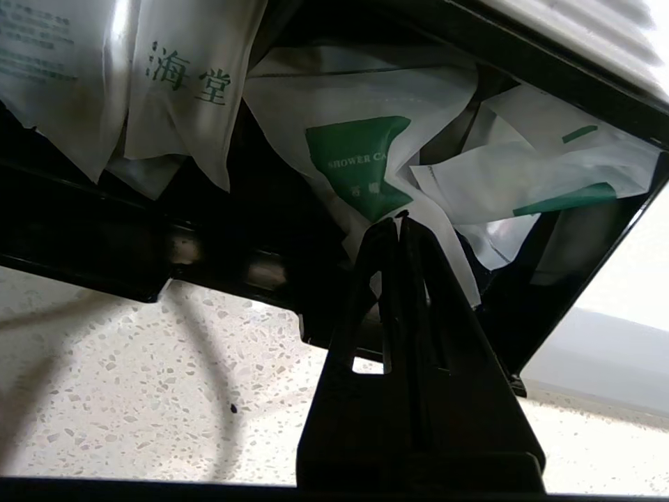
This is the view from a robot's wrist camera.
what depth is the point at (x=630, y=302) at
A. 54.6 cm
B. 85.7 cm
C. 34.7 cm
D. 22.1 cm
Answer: D. 22.1 cm
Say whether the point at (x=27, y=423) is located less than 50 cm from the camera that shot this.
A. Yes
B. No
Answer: A. Yes
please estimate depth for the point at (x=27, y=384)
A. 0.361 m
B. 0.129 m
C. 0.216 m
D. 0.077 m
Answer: C. 0.216 m
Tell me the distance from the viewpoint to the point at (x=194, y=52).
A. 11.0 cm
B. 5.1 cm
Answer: A. 11.0 cm
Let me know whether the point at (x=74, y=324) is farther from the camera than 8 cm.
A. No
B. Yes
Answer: B. Yes
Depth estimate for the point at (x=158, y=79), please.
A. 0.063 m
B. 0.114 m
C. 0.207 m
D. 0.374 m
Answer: B. 0.114 m
